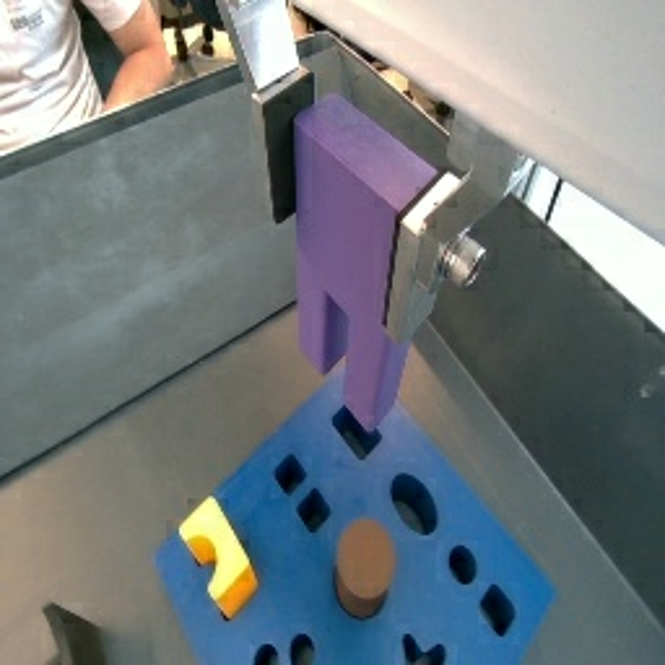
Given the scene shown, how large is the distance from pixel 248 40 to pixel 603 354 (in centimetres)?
35.2

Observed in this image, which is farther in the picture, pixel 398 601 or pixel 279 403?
pixel 279 403

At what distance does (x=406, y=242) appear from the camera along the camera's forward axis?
4.49 inches

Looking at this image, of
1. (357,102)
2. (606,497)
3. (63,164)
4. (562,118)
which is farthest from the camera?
(357,102)

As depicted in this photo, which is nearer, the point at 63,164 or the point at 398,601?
the point at 398,601

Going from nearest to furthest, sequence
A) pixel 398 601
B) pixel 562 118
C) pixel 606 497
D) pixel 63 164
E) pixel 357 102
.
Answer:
pixel 562 118 < pixel 398 601 < pixel 606 497 < pixel 63 164 < pixel 357 102

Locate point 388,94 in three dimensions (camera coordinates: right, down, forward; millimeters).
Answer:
(76, -214, 484)

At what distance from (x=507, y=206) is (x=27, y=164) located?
0.483 m

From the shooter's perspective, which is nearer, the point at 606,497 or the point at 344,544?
the point at 344,544

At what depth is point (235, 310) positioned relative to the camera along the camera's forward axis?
48.2 centimetres

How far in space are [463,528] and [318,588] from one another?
0.412ft

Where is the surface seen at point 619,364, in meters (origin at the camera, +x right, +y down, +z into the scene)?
(0.246, 0.020, 0.335)

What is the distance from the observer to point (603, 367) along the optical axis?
0.345 meters

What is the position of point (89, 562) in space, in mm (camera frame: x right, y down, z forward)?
(-218, 160, 372)

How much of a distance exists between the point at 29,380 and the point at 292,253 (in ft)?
0.981

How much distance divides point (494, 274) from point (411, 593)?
0.807 ft

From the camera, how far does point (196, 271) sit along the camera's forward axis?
0.465 m

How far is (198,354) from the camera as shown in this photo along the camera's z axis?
1.538 feet

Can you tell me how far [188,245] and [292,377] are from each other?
0.164 m

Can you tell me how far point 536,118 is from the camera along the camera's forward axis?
0.219ft

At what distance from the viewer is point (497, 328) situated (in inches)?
16.70

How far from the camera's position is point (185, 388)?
1.498 ft

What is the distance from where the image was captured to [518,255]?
389 millimetres
